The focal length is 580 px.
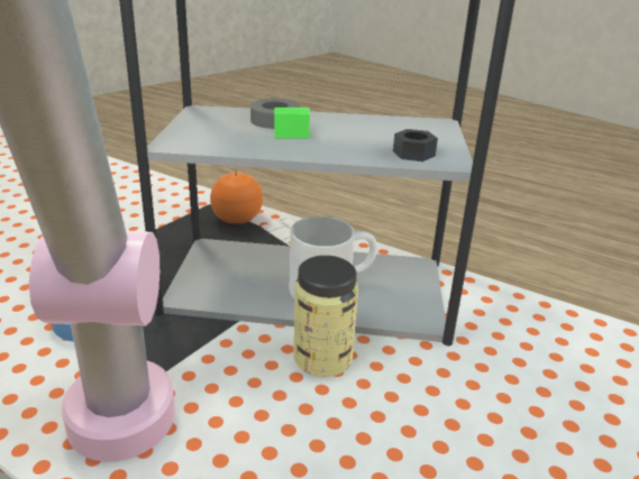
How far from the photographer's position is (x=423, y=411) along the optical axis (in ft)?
1.941

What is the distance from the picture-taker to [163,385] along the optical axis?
552 mm

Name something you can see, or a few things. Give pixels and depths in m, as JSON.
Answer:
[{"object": "nut", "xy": [414, 148], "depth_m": 0.589}, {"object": "jar", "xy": [325, 315], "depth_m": 0.576}, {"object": "block", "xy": [292, 122], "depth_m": 0.631}]

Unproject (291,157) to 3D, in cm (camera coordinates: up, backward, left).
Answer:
(8.5, -59.3, 2.9)

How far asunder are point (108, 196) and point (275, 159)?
0.716 feet

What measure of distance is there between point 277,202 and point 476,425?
201.6cm

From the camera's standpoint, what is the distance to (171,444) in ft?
1.763

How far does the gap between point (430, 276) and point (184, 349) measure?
33.4 cm

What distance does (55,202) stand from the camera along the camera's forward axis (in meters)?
0.376

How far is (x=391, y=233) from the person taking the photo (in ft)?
7.672

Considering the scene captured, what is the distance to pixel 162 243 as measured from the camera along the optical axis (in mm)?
839

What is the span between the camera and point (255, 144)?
2.044 feet

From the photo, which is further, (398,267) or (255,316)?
(398,267)

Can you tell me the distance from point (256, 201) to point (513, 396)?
44.4 cm

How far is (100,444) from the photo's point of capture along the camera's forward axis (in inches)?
19.77

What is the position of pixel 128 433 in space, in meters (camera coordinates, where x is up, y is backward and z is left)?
(-0.169, -0.505, 0.167)
